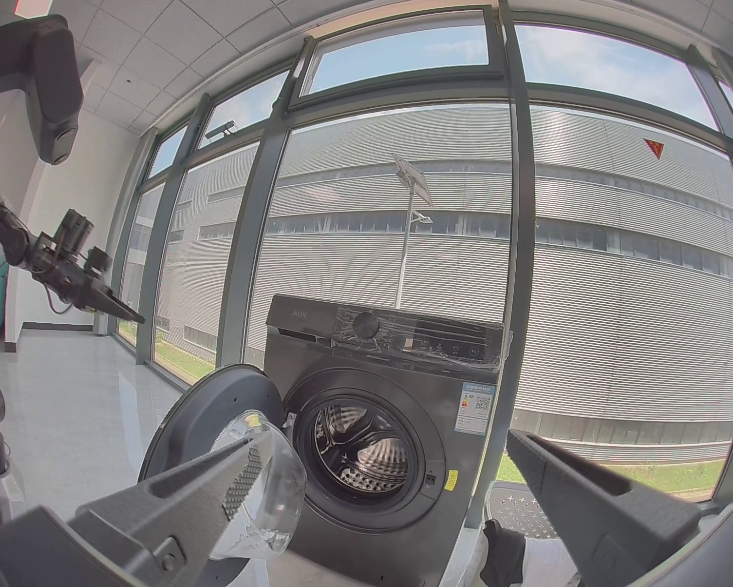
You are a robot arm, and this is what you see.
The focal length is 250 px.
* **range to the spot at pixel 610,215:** 0.802 m
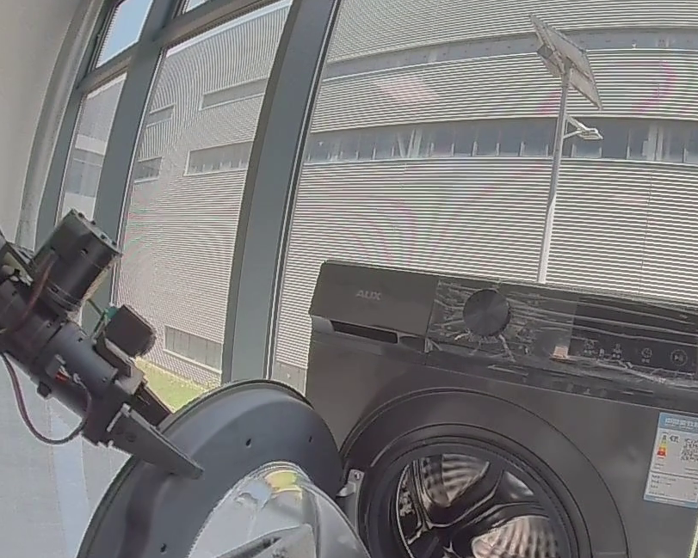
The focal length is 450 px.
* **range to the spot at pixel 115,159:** 2.617 m
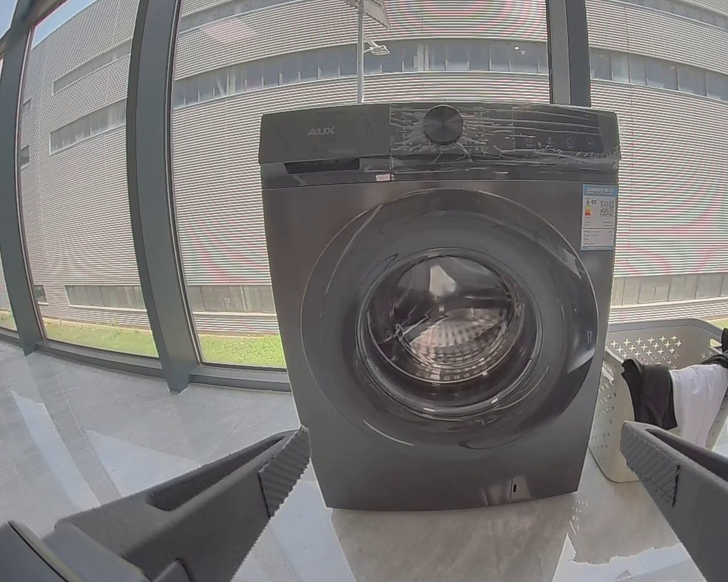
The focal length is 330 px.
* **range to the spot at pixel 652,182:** 0.817 m
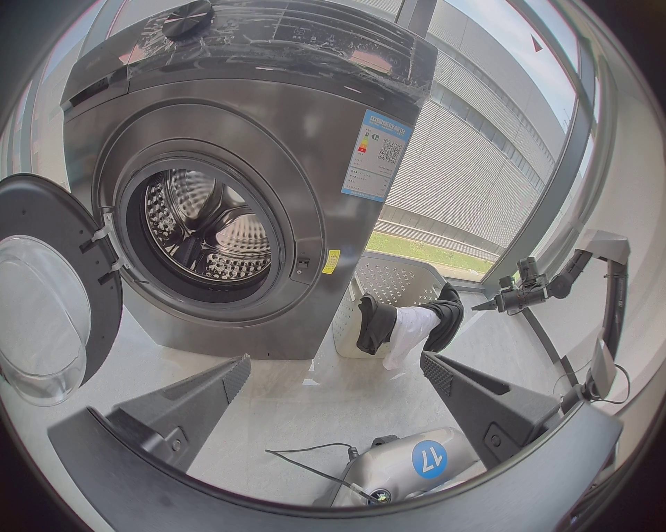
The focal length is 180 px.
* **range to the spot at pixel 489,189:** 0.810 m
